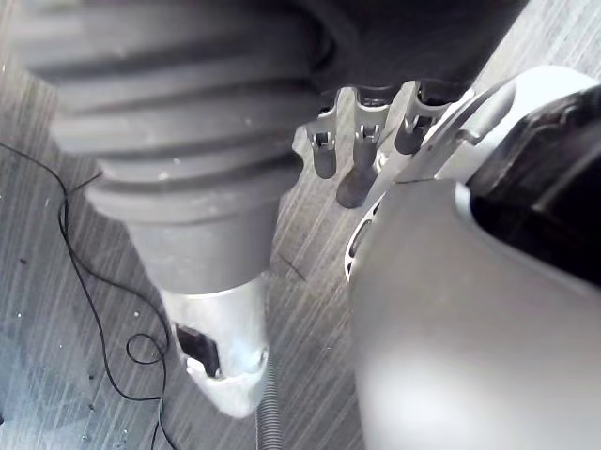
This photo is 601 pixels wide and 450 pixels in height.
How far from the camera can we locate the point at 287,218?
1.863 ft

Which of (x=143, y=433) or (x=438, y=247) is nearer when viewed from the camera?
(x=438, y=247)

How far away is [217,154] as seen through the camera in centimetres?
4.7

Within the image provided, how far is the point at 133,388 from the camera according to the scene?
2.538ft

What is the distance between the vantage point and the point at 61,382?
2.700 feet

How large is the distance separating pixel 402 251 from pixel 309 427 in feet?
2.278

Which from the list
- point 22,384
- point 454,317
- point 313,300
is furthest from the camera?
point 22,384

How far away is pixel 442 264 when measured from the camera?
0.091 metres

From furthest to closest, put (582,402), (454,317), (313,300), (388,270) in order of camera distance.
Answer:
(313,300) > (388,270) > (454,317) > (582,402)

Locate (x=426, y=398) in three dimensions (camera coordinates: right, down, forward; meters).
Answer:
(0.034, 0.042, 0.073)

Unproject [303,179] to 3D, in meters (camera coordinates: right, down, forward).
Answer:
(0.021, -0.109, 0.550)

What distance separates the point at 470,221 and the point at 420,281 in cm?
2.5

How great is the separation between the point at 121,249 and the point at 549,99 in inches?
31.01

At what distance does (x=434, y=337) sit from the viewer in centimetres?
7.8

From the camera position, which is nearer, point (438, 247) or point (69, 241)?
point (438, 247)

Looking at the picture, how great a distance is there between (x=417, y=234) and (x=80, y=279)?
0.880m

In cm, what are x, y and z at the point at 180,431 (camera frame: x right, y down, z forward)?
(-29.9, 52.4, 75.7)

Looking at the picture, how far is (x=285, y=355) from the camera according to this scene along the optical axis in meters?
0.627

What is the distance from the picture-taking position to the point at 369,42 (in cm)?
7.1

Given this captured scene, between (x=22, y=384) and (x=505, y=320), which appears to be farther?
(x=22, y=384)

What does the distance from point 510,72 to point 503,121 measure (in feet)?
1.593

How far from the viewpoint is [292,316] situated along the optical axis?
60.7cm
